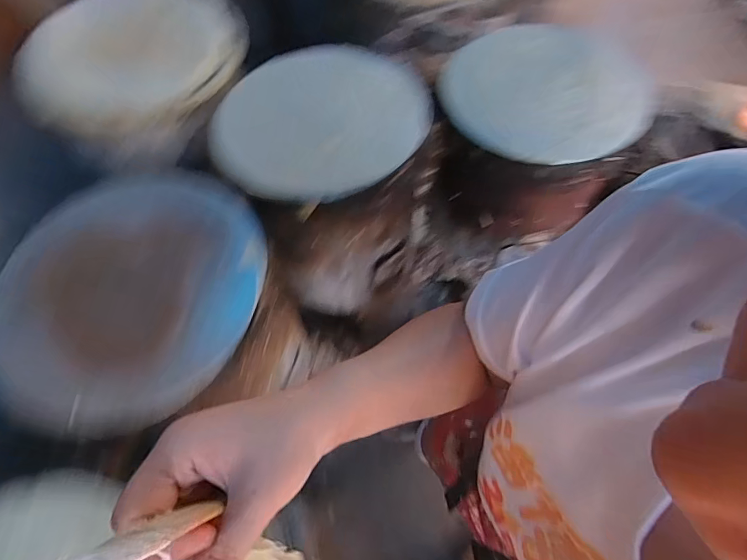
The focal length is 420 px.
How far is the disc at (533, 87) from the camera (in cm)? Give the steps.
Endpoints: (439, 95), (656, 95)
Physical span ≈ 42.4 cm
Span in pixels = 656 - 439 = 217 px
Distance = focal length × physical span / span in pixels = 420 × 42.4 / 217 = 82.1 cm
